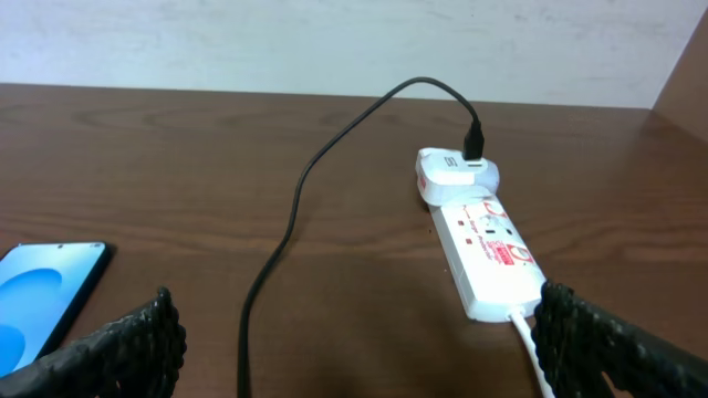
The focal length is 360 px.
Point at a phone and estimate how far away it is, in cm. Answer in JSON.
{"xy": [50, 271], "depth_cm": 26.9}
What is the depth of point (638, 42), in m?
0.56
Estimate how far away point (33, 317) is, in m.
0.24
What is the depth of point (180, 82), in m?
0.57
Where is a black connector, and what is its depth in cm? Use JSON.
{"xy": [472, 148], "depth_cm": 32.6}
